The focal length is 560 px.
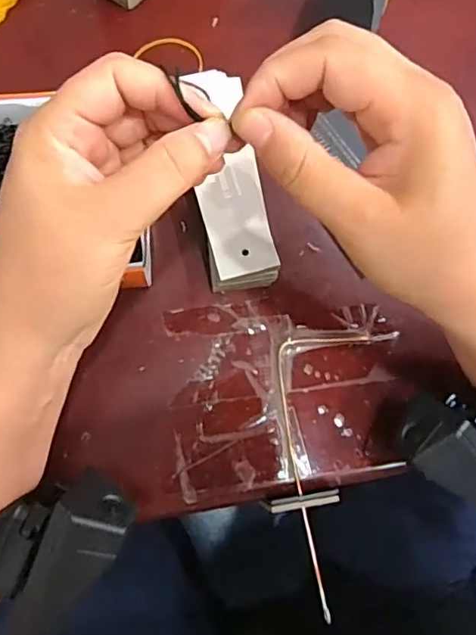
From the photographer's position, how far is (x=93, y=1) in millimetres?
350

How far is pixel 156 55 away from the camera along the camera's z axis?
1.117 ft

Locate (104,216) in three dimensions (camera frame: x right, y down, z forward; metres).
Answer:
(-0.046, -0.035, 0.187)

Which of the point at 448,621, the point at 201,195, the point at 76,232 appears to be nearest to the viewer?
the point at 76,232

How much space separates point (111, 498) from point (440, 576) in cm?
31.9

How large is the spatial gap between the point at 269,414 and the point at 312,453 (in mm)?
28

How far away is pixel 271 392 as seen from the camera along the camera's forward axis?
0.980ft

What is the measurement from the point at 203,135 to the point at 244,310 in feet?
0.424

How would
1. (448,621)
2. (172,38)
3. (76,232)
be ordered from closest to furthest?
(76,232) < (172,38) < (448,621)

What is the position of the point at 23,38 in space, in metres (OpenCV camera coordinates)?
(-0.143, -0.186, 0.346)

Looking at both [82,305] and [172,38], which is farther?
[172,38]

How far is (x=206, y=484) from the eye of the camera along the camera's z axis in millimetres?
286

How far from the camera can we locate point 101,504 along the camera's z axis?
23.9 centimetres

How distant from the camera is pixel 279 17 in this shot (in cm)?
35.7

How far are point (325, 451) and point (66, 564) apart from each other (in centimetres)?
26.7

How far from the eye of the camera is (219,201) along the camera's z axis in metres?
0.290

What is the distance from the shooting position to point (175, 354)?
299 mm

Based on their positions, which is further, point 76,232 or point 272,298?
point 272,298

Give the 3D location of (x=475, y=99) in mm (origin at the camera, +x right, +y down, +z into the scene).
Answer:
(155, -143, 351)

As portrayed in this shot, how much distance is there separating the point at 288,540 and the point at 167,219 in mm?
316

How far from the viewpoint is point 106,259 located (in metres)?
0.192

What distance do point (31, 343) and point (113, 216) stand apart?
0.054 meters
